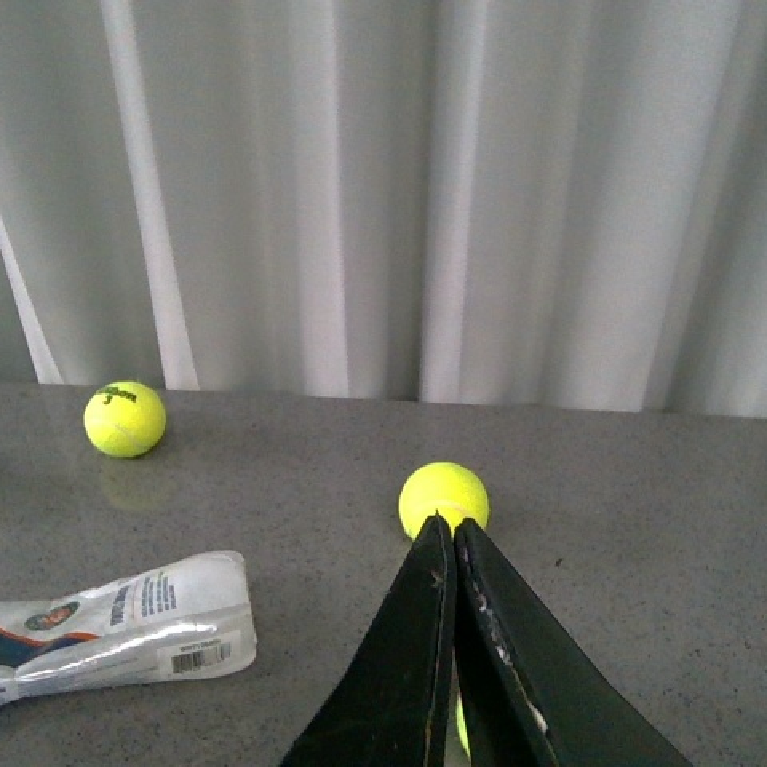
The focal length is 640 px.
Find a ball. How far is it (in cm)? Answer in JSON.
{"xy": [125, 416], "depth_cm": 55.2}
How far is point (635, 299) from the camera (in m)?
0.622
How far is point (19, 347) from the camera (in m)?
0.699
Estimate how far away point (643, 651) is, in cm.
41.5
